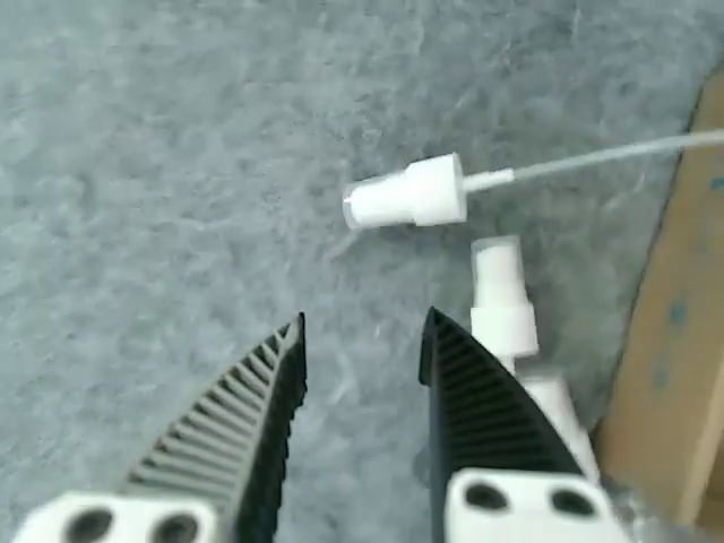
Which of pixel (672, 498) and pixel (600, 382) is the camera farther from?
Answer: pixel (600, 382)
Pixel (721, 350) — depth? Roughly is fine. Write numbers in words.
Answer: fourteen centimetres
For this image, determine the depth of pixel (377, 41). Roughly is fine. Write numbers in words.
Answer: nineteen centimetres
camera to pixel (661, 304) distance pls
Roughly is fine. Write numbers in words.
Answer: eighteen centimetres
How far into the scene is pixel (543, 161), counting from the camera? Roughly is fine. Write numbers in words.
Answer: nineteen centimetres
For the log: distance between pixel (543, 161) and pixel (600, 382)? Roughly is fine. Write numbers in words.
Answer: nine centimetres
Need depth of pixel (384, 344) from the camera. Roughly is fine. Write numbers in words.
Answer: nineteen centimetres
